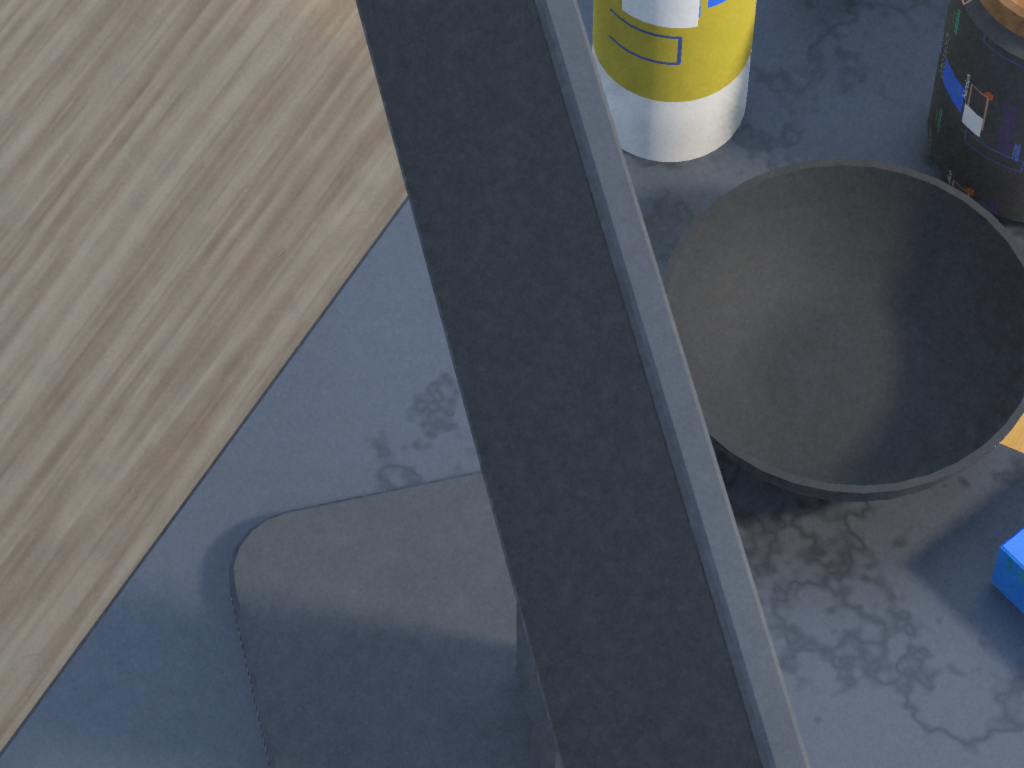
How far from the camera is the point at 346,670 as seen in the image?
1.290 metres

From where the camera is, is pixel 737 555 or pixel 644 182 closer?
pixel 737 555

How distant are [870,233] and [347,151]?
2.873ft

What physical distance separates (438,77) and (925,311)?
1.132 ft

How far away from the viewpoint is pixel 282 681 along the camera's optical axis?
128.8 centimetres

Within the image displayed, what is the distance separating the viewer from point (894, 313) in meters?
1.370

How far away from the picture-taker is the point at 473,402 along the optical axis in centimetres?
115.8

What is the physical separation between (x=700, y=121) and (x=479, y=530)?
18.6 centimetres

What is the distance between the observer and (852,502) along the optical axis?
1336mm

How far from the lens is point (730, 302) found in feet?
4.468

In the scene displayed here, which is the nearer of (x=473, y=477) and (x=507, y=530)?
(x=507, y=530)

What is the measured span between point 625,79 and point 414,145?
0.214 metres

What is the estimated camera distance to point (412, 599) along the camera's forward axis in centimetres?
130.4

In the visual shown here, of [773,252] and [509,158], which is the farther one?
[773,252]

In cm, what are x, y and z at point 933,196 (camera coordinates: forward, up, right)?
(135.4, 6.9, 15.4)

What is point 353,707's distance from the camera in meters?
1.283

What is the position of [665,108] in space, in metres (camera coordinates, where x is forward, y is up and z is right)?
(1.379, 0.103, 0.057)
